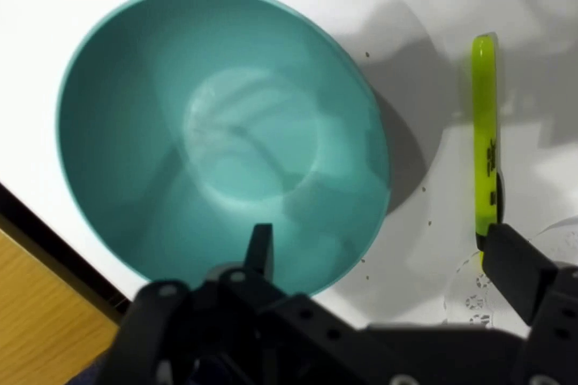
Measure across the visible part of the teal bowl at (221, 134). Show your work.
Real size ≈ 16.4 cm
Edge pixels: (59, 146), (386, 146)
Apparent size = 386 - 59 = 327 px
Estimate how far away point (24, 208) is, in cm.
29.9
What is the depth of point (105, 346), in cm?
33.6
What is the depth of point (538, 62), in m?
0.228
